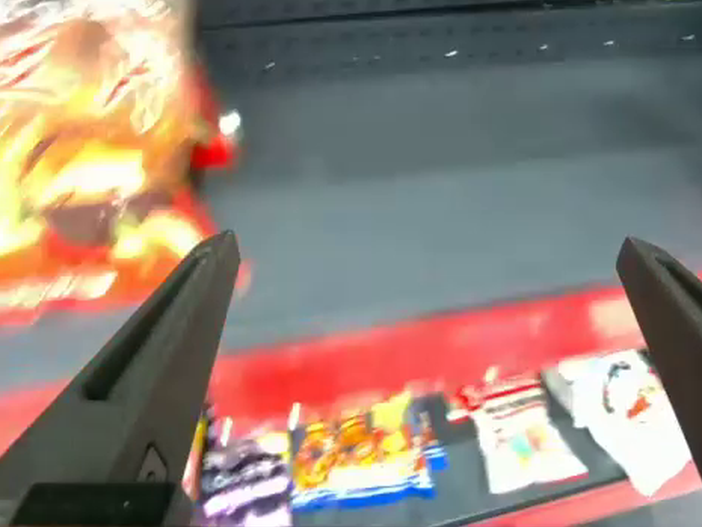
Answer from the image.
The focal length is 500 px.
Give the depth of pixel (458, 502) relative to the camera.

0.532 m

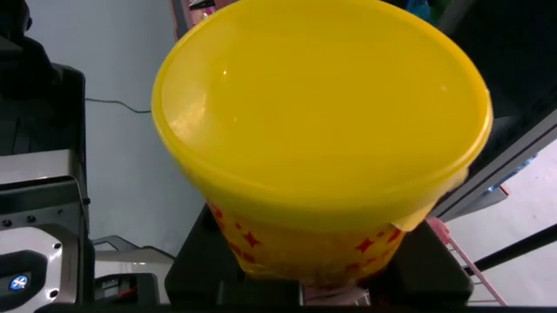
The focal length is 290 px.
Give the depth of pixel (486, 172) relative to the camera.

0.439 m

